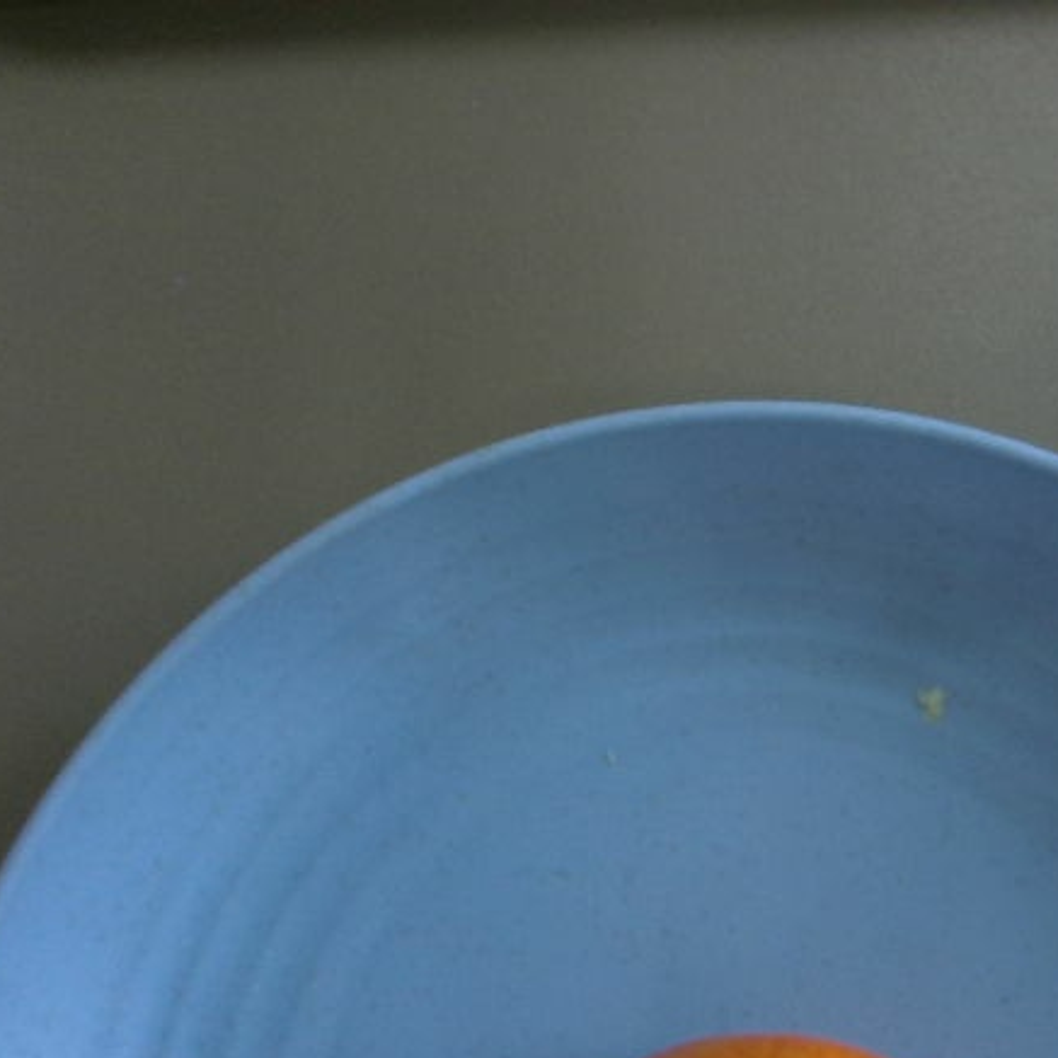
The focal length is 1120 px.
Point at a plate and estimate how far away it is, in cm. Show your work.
Location: (657, 727)
Endpoints: (673, 410), (673, 1042)
Span in the image = 1042 − 410 = 632 px
Physical span ≈ 9.4 cm
Depth = focal length × physical span ÷ span in the image = 1120 × 9.4 ÷ 632 = 16.7 cm
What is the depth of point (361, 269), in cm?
19.8
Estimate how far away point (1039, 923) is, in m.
0.169
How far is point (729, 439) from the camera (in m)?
0.159
